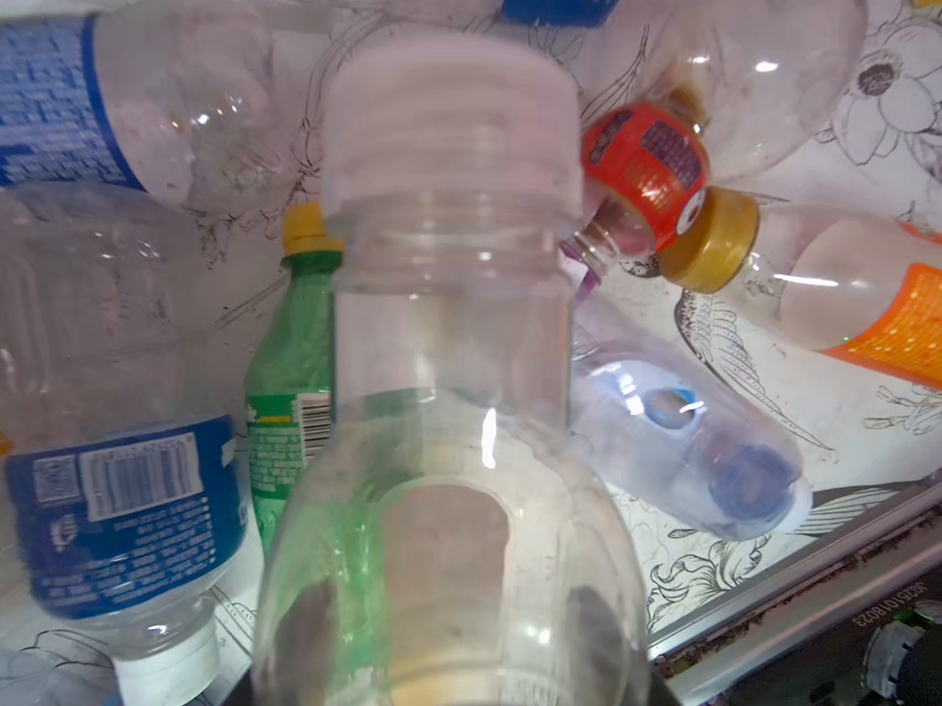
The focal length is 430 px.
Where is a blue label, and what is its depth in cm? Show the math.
Location: (133, 517)
Edge pixels: (117, 439), (146, 600)
Size in the image = √((146 - 117)² + (600 - 439)²) = 164 px
True size ≈ 4.7 cm
Depth = focal length · true size / size in the image = 430 · 4.7 / 164 = 12.3 cm
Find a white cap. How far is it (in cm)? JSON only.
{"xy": [163, 678], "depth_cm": 14.4}
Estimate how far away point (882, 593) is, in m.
0.233
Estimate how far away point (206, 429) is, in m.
0.148
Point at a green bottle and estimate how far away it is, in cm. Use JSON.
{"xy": [288, 382], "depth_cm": 13.9}
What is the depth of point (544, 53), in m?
0.204
